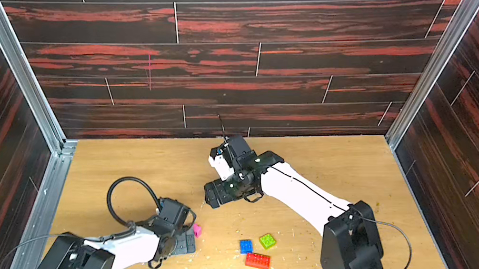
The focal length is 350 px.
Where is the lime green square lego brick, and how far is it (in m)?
(266, 240), 0.969 m
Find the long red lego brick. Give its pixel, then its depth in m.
(256, 260), 0.933 m
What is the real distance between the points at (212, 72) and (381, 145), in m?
0.652
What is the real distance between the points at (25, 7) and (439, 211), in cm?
126.0
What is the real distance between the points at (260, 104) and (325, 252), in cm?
64.9
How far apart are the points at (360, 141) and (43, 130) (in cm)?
108.4
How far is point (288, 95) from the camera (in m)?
1.094
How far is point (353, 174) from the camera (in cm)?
113.9
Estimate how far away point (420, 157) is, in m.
1.093
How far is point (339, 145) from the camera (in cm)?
123.0
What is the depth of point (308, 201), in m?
0.624
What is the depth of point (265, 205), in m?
1.064
